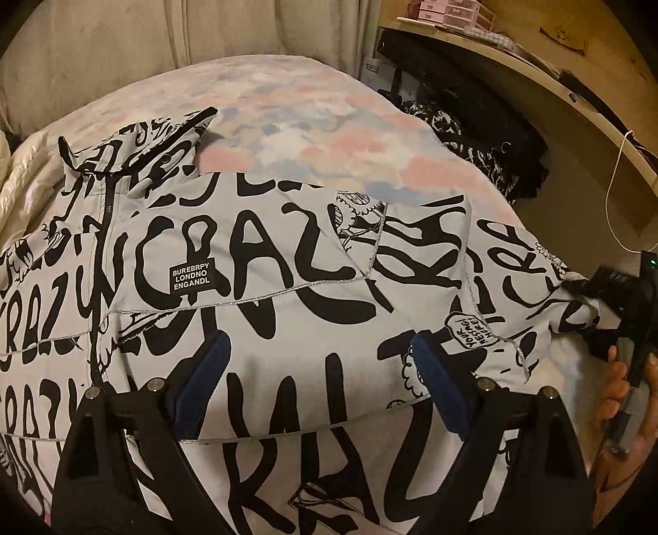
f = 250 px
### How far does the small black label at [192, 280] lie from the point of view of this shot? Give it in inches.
From the lens, the small black label at [192, 280] is about 8.3 in away.

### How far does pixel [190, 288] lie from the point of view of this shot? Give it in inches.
From the lens, pixel [190, 288] is about 8.1 in away.

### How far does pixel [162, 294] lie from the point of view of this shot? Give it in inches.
From the lens, pixel [162, 294] is about 7.8 in away.

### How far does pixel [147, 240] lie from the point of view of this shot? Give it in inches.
From the lens, pixel [147, 240] is about 8.9 in away.

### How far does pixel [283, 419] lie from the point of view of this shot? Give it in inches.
From the lens, pixel [283, 419] is about 5.8 in away.

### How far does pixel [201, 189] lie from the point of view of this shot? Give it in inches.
From the lens, pixel [201, 189] is about 10.9 in away.

